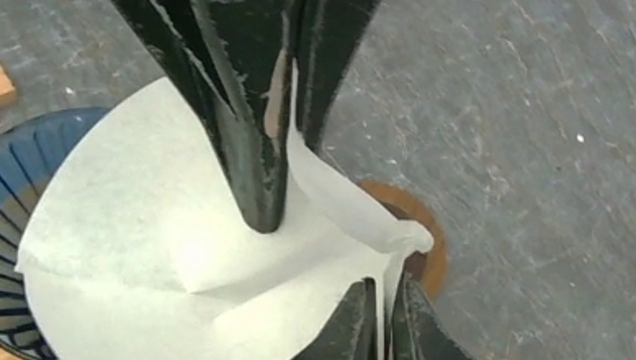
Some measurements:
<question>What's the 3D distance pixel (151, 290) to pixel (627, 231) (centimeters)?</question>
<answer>around 47.5 cm</answer>
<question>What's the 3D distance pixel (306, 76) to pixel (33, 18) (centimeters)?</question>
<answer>around 42.3 cm</answer>
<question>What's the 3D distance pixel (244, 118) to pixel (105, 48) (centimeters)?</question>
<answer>around 39.8 cm</answer>
